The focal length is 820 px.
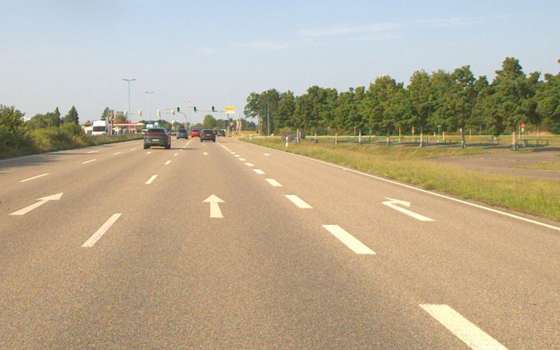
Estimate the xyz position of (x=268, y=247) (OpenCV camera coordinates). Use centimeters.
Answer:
(-16, 90, 1076)

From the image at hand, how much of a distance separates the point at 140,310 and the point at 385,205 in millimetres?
10589

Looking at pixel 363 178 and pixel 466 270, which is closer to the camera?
pixel 466 270

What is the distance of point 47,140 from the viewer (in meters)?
49.8

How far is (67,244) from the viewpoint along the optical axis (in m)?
10.6

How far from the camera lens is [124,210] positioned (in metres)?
15.0

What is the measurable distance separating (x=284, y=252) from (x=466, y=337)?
14.5 feet

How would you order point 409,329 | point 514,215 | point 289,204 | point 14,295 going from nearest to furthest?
point 409,329, point 14,295, point 514,215, point 289,204

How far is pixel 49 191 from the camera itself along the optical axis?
19.0 meters

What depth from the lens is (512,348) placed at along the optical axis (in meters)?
6.02

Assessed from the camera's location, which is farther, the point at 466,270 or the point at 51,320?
the point at 466,270

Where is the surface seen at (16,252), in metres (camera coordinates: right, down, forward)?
(-3.24, 0.91, 9.91)

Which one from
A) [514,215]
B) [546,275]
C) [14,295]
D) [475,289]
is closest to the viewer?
[14,295]

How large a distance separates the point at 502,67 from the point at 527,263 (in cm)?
6976

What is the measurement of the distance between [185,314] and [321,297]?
4.73 ft

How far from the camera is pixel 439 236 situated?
12.3 metres

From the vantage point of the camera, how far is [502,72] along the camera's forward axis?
76.0 m

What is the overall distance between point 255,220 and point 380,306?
21.6 ft

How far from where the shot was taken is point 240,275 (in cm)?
864

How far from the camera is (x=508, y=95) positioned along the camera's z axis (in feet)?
246

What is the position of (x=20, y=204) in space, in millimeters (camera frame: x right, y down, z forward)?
(-5163, 565, 15984)

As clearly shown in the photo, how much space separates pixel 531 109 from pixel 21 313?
235 ft
